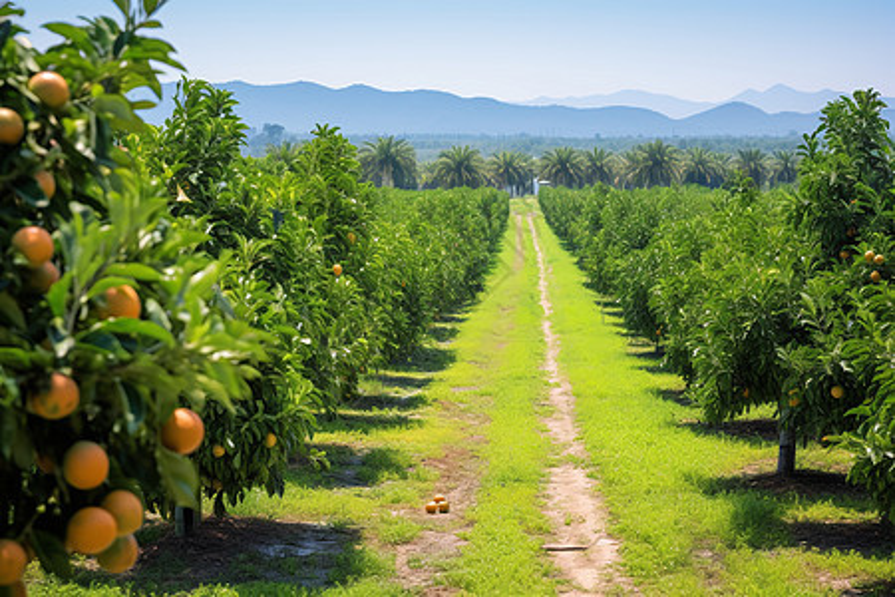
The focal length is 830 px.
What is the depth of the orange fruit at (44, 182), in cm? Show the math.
Edges: (40, 170), (51, 198)
True span ≈ 10.7 cm
Span in the image = √((51 - 40)² + (198 - 170)²) = 30 px
Depth = focal length · true span / span in the image = 830 · 10.7 / 30 = 296.0 cm
